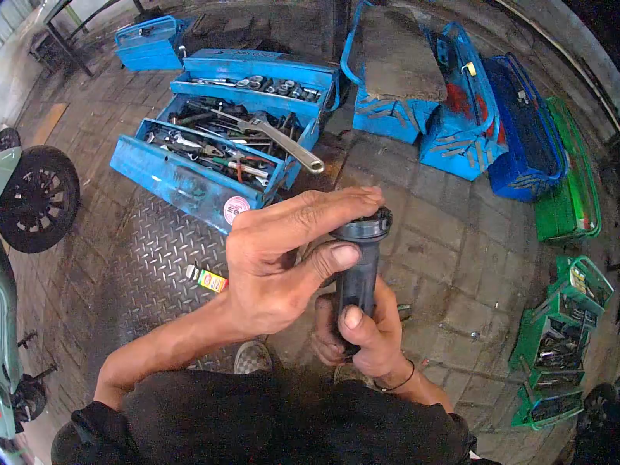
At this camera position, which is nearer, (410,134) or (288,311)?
(288,311)

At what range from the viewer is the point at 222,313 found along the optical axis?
0.185 metres

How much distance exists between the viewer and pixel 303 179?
666mm

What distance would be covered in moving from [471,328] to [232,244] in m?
0.721

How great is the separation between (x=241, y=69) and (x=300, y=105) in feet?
0.851

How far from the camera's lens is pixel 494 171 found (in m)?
0.603

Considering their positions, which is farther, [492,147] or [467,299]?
[467,299]

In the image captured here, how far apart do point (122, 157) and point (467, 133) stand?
93.7cm

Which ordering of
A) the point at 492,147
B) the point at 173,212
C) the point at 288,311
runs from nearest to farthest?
the point at 288,311 → the point at 492,147 → the point at 173,212

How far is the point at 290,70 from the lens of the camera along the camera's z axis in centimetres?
58.1

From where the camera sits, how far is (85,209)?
66.0 cm

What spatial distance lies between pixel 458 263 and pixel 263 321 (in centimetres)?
64.4

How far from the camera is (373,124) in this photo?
0.642 m

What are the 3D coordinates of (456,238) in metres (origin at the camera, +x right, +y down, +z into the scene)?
(0.437, 0.020, 0.618)

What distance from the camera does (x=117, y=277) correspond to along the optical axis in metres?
0.593

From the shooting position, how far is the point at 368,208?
14.6 centimetres

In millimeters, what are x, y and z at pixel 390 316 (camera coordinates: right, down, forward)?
(74, 76, 200)

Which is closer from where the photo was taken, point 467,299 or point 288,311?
point 288,311

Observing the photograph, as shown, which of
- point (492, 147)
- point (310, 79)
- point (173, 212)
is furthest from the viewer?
point (173, 212)

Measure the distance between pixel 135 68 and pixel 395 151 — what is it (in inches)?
57.93

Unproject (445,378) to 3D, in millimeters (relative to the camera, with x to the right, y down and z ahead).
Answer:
(397, 414, 510)

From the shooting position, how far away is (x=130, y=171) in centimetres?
50.9

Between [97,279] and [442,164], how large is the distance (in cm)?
120.8
